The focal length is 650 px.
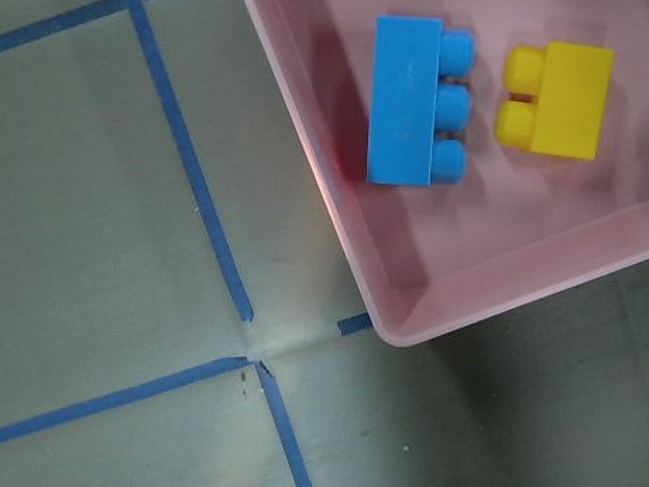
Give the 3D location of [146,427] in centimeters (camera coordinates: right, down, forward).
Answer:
(-11.9, 12.3, 44.4)

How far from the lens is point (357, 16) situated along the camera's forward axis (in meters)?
0.408

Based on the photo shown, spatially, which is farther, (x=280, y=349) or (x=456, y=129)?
(x=280, y=349)

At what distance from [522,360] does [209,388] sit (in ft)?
0.681

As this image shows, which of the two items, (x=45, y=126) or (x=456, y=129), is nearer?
(x=456, y=129)

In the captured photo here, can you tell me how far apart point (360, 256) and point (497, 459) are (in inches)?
7.44

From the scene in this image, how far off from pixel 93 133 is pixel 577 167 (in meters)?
0.307

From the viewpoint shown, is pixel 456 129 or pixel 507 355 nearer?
pixel 456 129

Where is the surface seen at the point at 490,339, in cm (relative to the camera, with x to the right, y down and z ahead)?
(10.8, 6.3, 42.0)

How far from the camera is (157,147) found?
0.427 metres

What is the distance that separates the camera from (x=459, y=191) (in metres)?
0.412

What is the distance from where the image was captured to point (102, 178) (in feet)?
1.417

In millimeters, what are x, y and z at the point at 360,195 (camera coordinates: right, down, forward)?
(23, -30, 417)

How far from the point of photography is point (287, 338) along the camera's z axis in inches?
16.96

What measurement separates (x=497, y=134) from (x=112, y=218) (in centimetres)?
24.9

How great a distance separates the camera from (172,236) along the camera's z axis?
16.98 inches

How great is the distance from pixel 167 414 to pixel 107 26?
25.1 centimetres

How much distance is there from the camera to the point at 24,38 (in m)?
0.428

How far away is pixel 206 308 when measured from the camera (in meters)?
0.433

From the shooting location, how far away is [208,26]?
41.8 cm

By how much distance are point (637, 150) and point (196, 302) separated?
0.298m
